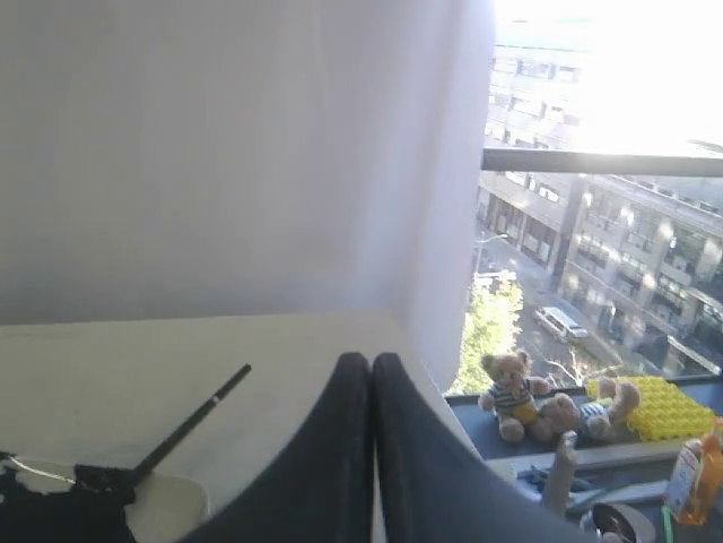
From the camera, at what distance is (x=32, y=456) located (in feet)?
1.645

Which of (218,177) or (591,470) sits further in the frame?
(591,470)

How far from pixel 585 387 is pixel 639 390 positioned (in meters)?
0.160

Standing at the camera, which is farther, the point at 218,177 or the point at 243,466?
the point at 218,177

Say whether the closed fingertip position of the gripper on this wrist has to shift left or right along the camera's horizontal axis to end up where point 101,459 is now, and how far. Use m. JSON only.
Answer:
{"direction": "left", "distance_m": 0.235}

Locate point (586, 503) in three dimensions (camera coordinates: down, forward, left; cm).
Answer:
(61.4, 134.7, -54.2)

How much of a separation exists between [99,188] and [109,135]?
0.073 metres

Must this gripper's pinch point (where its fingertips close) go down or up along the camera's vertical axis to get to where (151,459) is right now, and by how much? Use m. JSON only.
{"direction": "down", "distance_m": 0.143}

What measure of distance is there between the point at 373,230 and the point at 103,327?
39.6 centimetres

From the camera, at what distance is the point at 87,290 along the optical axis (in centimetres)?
79.0

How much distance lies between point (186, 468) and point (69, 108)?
477 mm

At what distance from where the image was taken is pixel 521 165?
133.5cm

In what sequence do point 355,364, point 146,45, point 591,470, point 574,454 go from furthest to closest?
1. point 591,470
2. point 574,454
3. point 146,45
4. point 355,364

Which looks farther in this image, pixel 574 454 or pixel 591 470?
pixel 591 470

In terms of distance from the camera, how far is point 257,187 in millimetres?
790

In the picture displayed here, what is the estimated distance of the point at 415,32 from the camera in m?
0.765

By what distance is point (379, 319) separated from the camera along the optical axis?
80.4cm

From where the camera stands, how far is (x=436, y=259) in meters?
0.892

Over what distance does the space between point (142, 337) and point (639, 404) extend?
1.505 m

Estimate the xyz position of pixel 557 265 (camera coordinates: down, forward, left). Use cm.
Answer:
(9.0, 285.9, -100.8)

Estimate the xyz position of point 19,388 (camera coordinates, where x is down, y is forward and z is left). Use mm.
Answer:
(149, 595, 360)

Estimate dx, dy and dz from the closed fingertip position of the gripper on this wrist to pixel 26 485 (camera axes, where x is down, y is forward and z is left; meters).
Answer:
(0.160, 0.336, 0.273)

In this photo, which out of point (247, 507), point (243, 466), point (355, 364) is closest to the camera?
point (247, 507)

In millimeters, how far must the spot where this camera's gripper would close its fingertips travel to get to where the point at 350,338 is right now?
631

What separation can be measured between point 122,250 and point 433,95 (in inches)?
19.31

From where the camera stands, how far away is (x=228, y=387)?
1.830 ft

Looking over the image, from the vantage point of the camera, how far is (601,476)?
1446 mm
